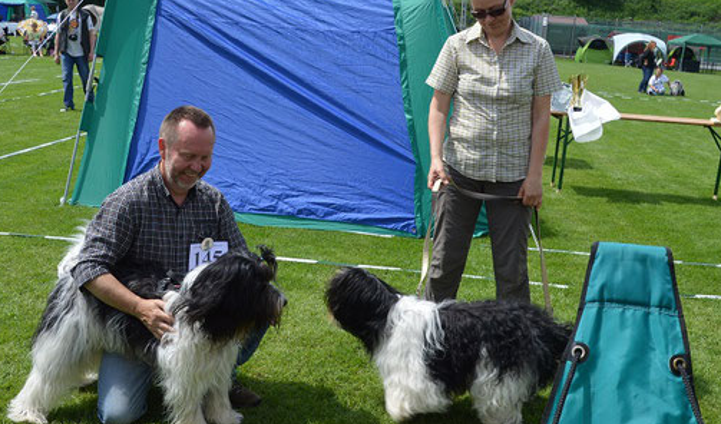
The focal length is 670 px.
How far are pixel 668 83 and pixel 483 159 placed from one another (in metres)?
19.9

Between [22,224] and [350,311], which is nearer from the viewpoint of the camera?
[350,311]

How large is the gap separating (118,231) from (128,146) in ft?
10.3

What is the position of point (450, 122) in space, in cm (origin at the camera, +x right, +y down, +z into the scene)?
(44, -43, 327)

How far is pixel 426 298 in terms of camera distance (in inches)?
132

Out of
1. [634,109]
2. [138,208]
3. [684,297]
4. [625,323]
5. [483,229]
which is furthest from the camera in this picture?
[634,109]

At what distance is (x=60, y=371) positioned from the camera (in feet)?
8.64

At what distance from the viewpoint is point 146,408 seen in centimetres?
284

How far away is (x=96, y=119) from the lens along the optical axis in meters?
5.53

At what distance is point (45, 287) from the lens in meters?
4.10

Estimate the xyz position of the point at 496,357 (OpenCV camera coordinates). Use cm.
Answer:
(55, 59, 275)

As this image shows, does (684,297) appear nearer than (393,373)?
No

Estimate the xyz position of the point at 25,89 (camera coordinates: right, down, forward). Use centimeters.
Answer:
(-684, -250, 1354)

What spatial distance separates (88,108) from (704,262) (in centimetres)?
517

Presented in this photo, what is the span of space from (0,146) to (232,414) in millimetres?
6751

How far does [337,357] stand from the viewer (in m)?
3.50

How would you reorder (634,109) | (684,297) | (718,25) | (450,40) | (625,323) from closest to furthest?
(625,323)
(450,40)
(684,297)
(634,109)
(718,25)

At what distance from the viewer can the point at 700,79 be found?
1156 inches

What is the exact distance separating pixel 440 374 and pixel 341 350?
2.97 feet

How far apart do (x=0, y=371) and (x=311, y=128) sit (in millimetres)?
3046

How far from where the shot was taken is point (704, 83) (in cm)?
2662

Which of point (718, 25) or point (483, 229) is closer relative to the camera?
point (483, 229)

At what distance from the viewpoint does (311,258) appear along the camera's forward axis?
485 centimetres
